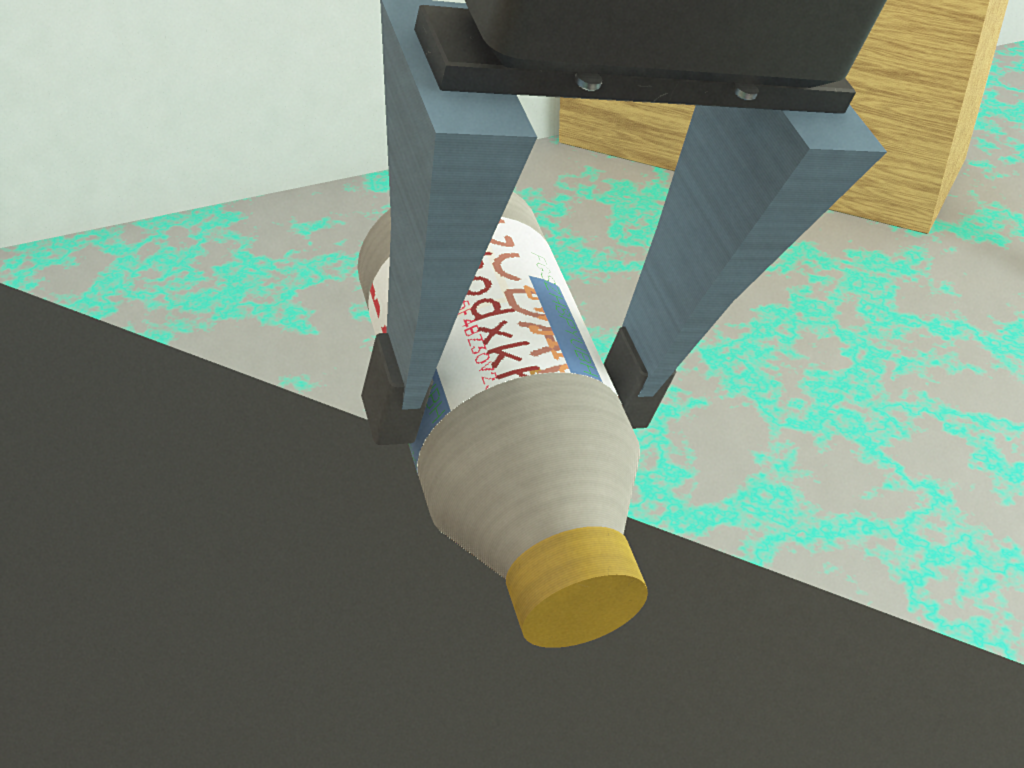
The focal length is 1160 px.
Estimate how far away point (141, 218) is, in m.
2.04
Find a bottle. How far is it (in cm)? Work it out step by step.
Position in the image: (526, 438)
Opposite edges: (419, 477), (613, 388)
Span in the image = √((613 - 419)² + (477 - 388)²) = 213 px
Physical span ≈ 5.2 cm
Depth = focal length · physical span / span in the image = 1160 · 5.2 / 213 = 28.3 cm
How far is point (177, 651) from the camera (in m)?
0.53
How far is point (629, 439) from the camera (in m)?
0.28
